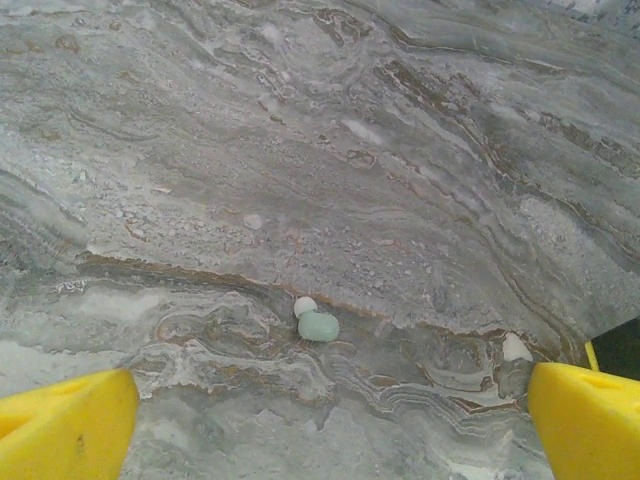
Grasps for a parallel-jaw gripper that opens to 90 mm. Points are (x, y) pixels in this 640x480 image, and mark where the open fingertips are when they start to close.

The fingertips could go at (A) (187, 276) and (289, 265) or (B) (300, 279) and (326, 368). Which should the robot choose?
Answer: B

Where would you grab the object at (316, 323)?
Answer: [[281, 287], [346, 355]]

